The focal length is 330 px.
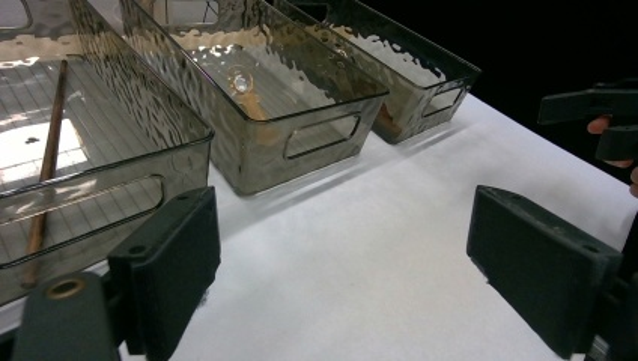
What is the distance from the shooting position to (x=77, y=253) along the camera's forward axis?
0.589 ft

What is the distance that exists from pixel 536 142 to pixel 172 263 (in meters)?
0.560

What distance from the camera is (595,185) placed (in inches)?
17.22

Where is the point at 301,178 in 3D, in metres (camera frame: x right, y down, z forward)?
(-0.016, -0.002, 0.301)

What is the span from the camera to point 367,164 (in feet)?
1.128

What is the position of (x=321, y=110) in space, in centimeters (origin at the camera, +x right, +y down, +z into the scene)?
(0.2, -5.3, 24.8)

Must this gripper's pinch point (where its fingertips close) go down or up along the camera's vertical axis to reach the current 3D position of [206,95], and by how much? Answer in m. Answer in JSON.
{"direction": "up", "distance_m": 0.073}

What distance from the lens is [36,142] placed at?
250mm

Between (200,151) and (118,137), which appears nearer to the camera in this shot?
(200,151)

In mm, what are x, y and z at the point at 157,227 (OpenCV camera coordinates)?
(-37, 11, 73)

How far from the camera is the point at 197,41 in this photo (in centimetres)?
42.3

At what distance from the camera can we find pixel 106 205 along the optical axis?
227 millimetres

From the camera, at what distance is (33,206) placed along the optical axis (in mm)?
144

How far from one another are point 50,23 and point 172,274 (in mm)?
372

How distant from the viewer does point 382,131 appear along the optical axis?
38.4cm

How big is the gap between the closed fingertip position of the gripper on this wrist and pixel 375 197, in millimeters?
201

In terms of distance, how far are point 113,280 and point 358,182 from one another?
0.267 metres

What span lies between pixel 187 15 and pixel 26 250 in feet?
1.061

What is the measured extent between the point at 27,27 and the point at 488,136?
54.5 centimetres

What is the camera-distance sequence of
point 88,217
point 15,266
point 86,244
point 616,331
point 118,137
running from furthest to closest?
point 118,137
point 88,217
point 86,244
point 15,266
point 616,331

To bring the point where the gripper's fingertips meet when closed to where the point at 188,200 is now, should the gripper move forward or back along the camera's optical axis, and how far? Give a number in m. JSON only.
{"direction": "back", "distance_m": 0.024}

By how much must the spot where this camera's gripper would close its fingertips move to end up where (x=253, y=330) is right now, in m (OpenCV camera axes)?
(-0.049, 0.082, 0.081)

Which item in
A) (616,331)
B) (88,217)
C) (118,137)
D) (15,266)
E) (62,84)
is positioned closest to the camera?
(616,331)

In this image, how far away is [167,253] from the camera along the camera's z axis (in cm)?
6.9

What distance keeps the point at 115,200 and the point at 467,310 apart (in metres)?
0.270

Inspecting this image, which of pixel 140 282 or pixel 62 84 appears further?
pixel 62 84

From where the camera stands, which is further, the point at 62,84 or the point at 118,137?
the point at 62,84
